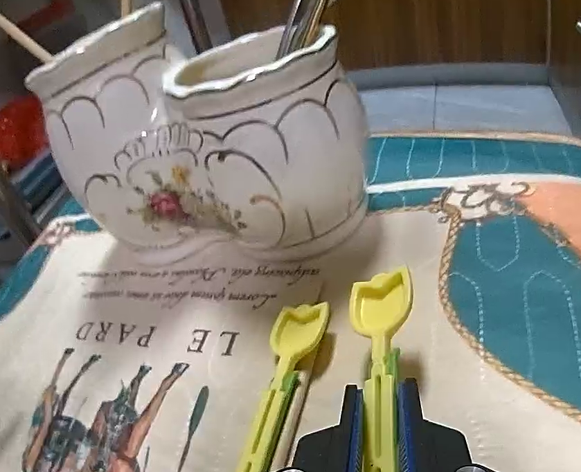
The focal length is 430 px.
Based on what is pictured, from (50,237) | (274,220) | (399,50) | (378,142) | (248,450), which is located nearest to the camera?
(248,450)

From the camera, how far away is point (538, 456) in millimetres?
106

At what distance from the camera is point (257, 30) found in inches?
61.17

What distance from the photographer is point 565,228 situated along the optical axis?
6.79 inches

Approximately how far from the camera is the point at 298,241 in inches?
7.98

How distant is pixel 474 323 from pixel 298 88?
4.59 inches

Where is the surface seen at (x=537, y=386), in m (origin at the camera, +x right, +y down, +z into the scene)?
(0.085, 0.052, 0.124)

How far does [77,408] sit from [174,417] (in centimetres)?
6.3

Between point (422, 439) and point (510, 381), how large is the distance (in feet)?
0.223

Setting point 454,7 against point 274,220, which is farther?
point 454,7

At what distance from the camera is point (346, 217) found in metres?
0.205

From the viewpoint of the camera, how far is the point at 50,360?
8.51 inches

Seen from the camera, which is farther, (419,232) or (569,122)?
(569,122)

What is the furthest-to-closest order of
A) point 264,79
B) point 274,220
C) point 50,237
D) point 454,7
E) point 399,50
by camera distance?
point 399,50
point 454,7
point 50,237
point 274,220
point 264,79

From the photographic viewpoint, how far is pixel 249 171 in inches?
6.74

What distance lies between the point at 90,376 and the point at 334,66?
0.618 ft

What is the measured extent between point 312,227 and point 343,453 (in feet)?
0.407

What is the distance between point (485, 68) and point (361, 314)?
155.3cm

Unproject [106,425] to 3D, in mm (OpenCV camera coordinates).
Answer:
(-89, 82, 171)

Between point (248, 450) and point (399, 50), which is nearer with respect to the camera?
point (248, 450)

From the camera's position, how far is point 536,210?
7.37 inches

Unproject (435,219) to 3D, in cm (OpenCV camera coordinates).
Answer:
(7.2, -0.9, 20.7)

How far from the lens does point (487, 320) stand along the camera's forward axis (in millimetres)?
153
